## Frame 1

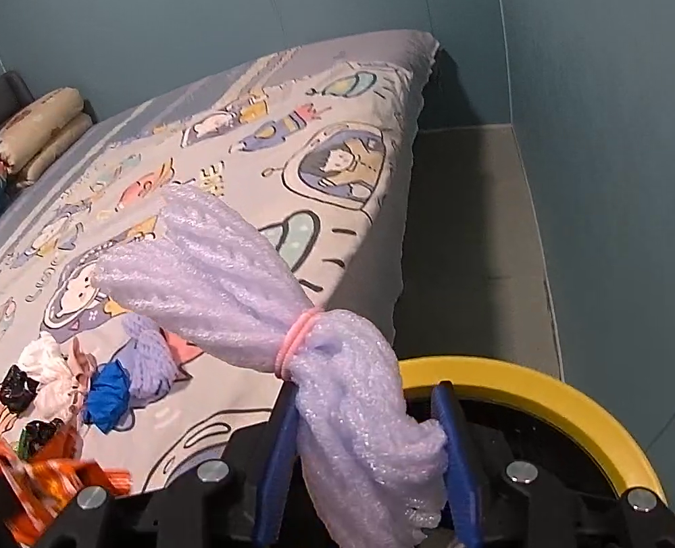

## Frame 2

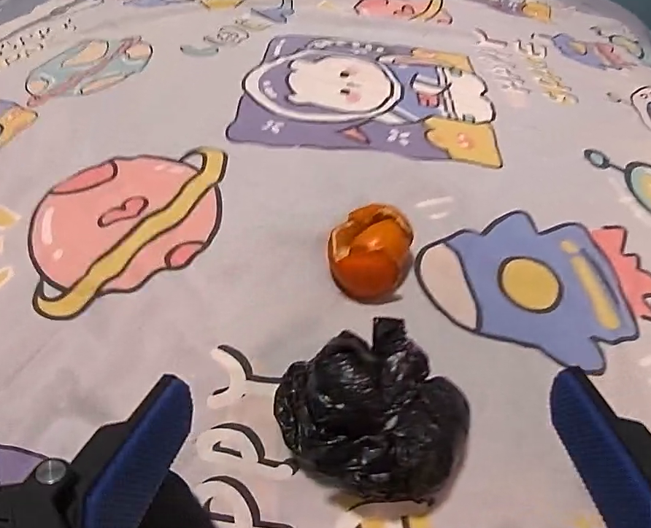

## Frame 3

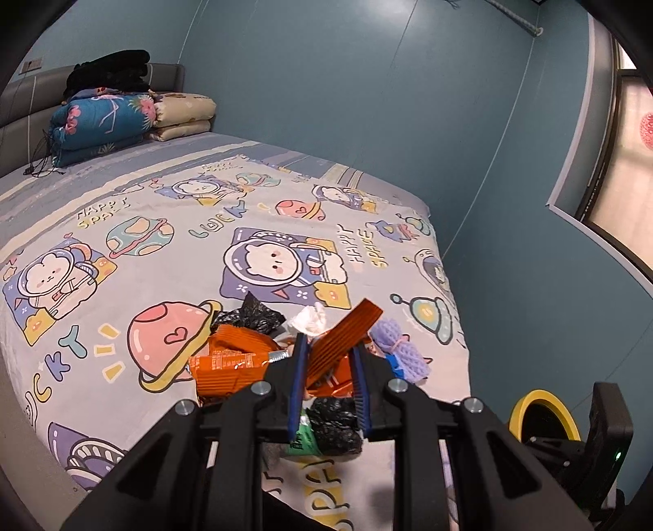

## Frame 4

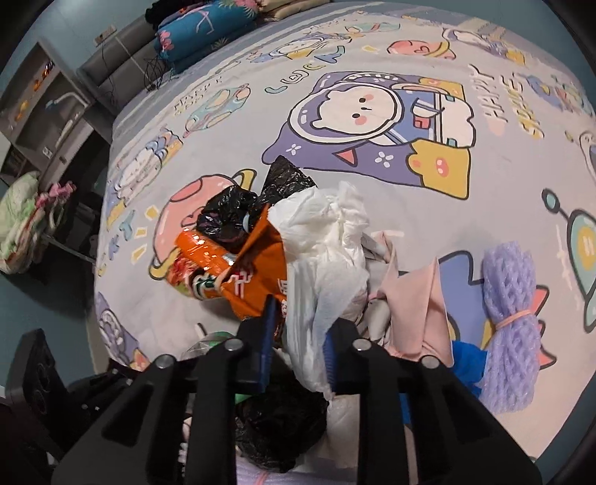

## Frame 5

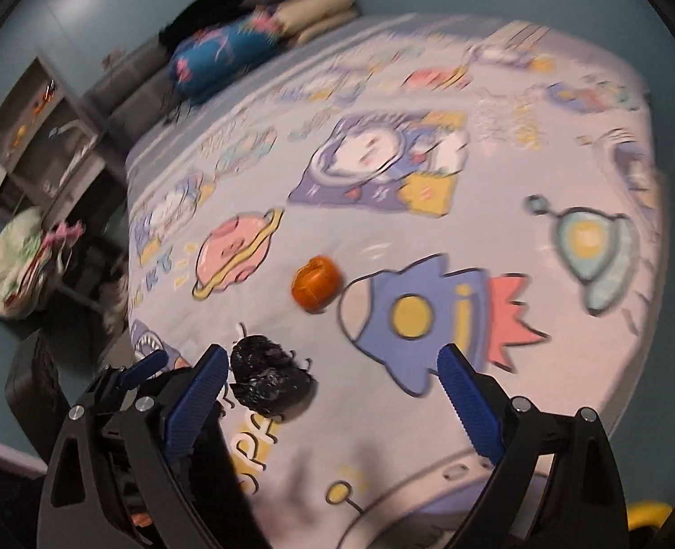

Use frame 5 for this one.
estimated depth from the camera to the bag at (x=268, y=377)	0.23 metres
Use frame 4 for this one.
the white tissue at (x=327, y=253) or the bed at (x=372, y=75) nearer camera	The white tissue
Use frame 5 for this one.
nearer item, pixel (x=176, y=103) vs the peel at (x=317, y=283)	The peel at (x=317, y=283)
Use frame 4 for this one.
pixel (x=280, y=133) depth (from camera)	0.29 metres
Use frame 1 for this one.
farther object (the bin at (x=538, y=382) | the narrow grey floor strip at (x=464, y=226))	The narrow grey floor strip
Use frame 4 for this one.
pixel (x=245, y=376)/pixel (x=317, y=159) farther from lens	Pixel (x=317, y=159)
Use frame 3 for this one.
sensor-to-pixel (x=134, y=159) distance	0.82 metres
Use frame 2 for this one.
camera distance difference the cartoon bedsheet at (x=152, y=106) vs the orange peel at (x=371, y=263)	0.15 metres
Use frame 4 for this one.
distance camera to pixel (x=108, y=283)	0.28 metres
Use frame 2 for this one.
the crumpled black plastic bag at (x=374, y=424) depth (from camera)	0.17 metres
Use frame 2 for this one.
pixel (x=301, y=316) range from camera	0.25 metres
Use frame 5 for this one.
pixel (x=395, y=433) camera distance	0.21 metres
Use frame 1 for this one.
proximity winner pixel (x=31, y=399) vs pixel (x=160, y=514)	Pixel (x=160, y=514)
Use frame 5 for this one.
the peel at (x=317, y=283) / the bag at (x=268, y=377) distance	0.11 metres
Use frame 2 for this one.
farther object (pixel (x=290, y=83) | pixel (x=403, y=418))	Pixel (x=290, y=83)
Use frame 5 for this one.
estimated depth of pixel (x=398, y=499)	0.17 metres
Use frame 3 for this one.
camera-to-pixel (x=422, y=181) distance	1.52 metres
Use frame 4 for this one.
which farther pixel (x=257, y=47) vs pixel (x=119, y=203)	Pixel (x=257, y=47)
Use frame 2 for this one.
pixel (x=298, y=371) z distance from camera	0.20 metres
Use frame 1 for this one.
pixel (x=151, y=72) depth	1.70 metres
